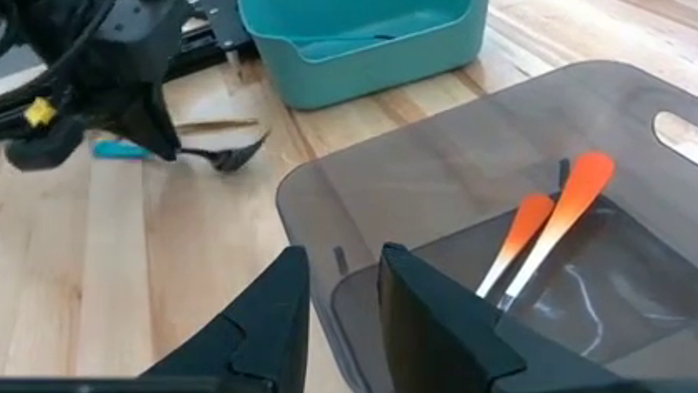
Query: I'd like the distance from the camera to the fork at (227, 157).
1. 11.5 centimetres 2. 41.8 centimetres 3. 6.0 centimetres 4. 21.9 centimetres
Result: 2.
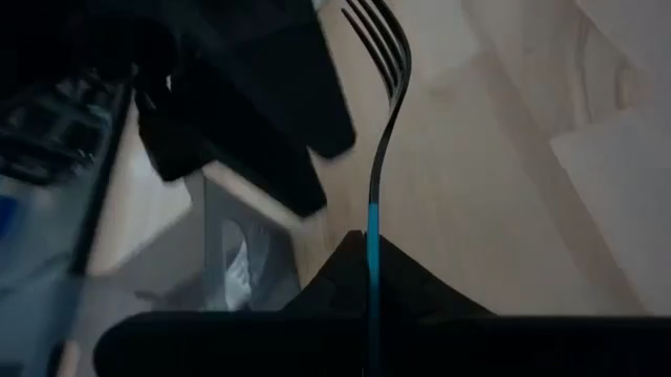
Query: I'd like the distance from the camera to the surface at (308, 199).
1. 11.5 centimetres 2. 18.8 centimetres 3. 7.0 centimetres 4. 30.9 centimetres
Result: 1.
